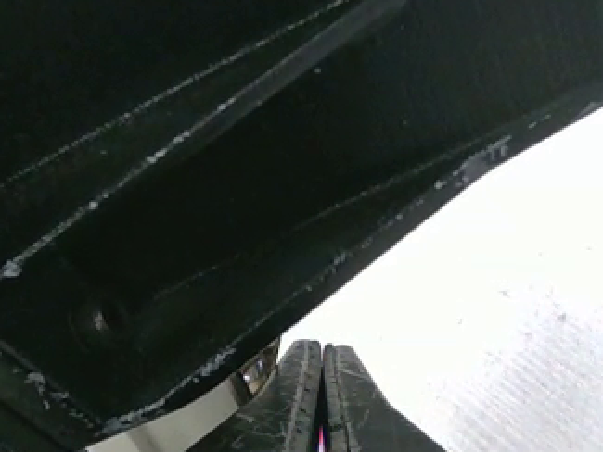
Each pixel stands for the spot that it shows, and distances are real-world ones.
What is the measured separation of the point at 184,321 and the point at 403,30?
0.129ft

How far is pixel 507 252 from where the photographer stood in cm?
26.4

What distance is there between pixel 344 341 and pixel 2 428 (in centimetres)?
23.5

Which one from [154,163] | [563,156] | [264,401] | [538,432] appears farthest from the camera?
[563,156]

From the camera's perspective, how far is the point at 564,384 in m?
0.236

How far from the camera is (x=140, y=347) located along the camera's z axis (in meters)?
0.083

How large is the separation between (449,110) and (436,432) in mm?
208

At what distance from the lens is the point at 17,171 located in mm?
74

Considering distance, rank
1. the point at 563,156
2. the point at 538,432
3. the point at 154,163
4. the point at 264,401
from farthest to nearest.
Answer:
the point at 563,156, the point at 538,432, the point at 264,401, the point at 154,163

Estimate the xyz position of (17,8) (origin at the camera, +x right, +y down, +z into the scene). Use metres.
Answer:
(-0.025, -0.019, 0.065)

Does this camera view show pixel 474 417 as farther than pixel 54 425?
Yes

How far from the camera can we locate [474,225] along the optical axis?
0.911 feet

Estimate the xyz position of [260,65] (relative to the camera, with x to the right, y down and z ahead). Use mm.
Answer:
(-4, -15, 70)

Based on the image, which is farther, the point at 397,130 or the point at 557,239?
the point at 557,239

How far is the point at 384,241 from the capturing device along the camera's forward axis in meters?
0.082

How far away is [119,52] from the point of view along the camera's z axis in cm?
6.9

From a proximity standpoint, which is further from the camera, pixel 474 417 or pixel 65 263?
pixel 474 417

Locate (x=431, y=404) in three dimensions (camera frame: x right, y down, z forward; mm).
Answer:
(49, 67, 268)

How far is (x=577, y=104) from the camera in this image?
0.081 meters

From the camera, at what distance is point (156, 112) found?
71mm

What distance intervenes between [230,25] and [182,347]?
0.035 meters

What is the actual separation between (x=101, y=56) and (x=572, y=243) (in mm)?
213

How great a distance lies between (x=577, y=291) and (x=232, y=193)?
193 mm
